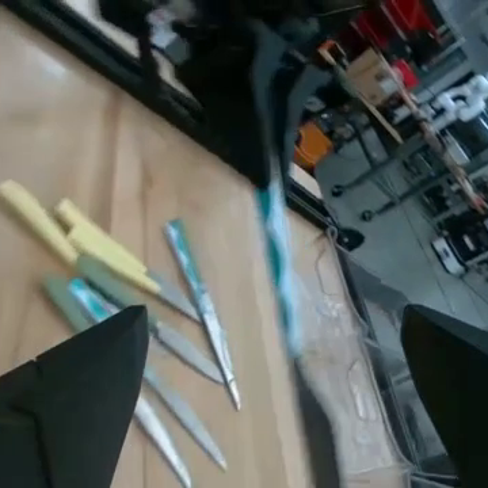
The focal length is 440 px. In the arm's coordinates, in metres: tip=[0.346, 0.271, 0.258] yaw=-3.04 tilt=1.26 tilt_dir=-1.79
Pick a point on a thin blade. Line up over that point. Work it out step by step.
Thin blade: at (179, 407)
Where the gripper would land: left of the picture
Error right in the picture ~ 0.173 m
Error up in the picture ~ 0.115 m
Picture right, in the arm's axes = (cos(yaw), sin(yaw)) = (cos(-3.04), sin(-3.04)) = (-0.995, -0.101)
Picture up, in the arm's axes = (-sin(yaw), cos(yaw)) = (0.101, -0.995)
Move = error right * picture right + error up * picture up = 0.173 * (-0.995, -0.101) + 0.115 * (0.101, -0.995) = (-0.161, -0.132) m
Goal = tip + move = (0.346, 0.271) + (-0.161, -0.132) = (0.185, 0.139) m
Distance to move = sqrt((-0.161)**2 + (-0.132)**2) = 0.208 m
Lined up before the move (within 0.02 m)? 0.208 >= 0.02, so no
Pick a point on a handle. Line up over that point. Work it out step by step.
Handle: at (14, 194)
Where the gripper would land: left of the picture
Error right in the picture ~ -0.041 m, ignoring height (the point only appears right of the landing spot because of the viewpoint)
Error up in the picture ~ 0.233 m
Picture right, in the arm's axes = (cos(yaw), sin(yaw)) = (cos(-3.04), sin(-3.04)) = (-0.995, -0.101)
Picture up, in the arm's axes = (-sin(yaw), cos(yaw)) = (0.101, -0.995)
Move = error right * picture right + error up * picture up = -0.041 * (-0.995, -0.101) + 0.233 * (0.101, -0.995) = (0.064, -0.228) m
Goal = tip + move = (0.346, 0.271) + (0.064, -0.228) = (0.410, 0.043) m
Distance to move = sqrt(0.064**2 + (-0.228)**2) = 0.237 m
Lined up before the move (within 0.02 m)? 0.237 >= 0.02, so no
